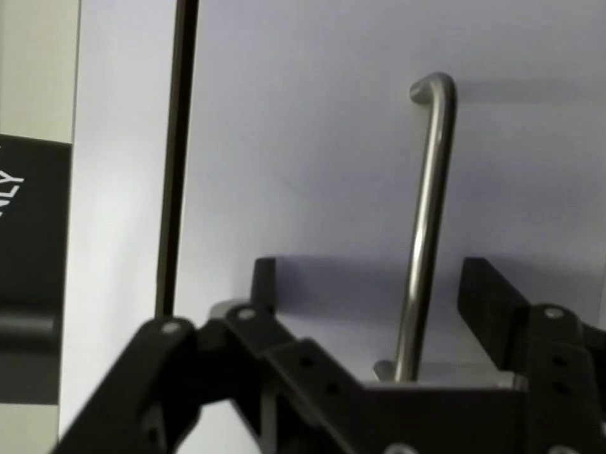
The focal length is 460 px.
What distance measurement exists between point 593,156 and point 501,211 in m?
0.04

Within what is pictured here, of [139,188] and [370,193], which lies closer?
[370,193]

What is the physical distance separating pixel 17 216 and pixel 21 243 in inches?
0.93

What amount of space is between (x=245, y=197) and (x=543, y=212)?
10.0cm

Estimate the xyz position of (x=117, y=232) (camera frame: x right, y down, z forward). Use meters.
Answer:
(-0.074, 0.002, 0.180)

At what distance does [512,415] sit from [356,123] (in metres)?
0.10

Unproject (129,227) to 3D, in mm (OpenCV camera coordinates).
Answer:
(-69, 0, 180)

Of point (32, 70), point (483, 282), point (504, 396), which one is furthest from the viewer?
point (32, 70)

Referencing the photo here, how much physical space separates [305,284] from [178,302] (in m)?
0.04

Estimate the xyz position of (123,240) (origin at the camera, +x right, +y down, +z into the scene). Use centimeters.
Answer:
(-7.1, 0.5, 18.1)

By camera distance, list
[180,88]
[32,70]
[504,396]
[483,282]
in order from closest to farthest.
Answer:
[504,396], [483,282], [180,88], [32,70]

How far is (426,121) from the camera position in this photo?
0.15 m

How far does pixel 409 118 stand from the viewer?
155 mm

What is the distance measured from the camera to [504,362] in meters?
0.14

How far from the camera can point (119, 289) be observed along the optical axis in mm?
182

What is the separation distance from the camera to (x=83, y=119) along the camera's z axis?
179 millimetres

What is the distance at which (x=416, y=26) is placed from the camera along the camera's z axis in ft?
0.50

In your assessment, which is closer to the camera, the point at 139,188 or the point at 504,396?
the point at 504,396

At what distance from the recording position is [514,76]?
15.6 centimetres

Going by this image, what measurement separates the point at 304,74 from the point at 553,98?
0.08 meters

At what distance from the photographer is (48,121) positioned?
2.507 ft

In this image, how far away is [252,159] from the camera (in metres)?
0.15
